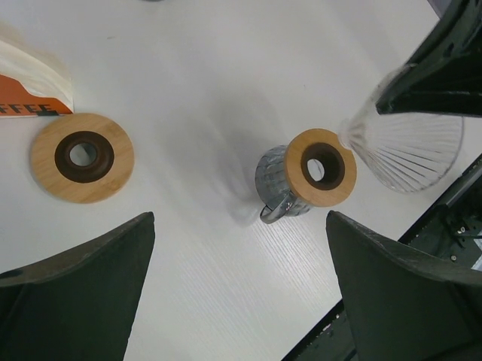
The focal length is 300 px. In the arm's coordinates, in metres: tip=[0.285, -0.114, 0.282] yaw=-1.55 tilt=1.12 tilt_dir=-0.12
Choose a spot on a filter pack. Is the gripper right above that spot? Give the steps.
Filter pack: at (30, 86)
Going straight down, the gripper lands at: (188, 236)
Error right in the picture ≈ -0.186 m
Error up in the picture ≈ 0.161 m
Picture right, in the arm's axes = (cos(yaw), sin(yaw)) = (cos(-1.55), sin(-1.55)) = (0.021, -1.000)
Picture up, in the arm's axes = (-sin(yaw), cos(yaw)) = (1.000, 0.021)
Move = error right × picture right + error up × picture up = -0.186 × (0.021, -1.000) + 0.161 × (1.000, 0.021) = (0.157, 0.189) m
Goal = tip + move = (0.285, -0.114) + (0.157, 0.189) = (0.442, 0.075) m
Length of the move = √(0.157² + 0.189²) = 0.246 m
Lined up (within 0.02 m)? 0.246 ≥ 0.02, so no
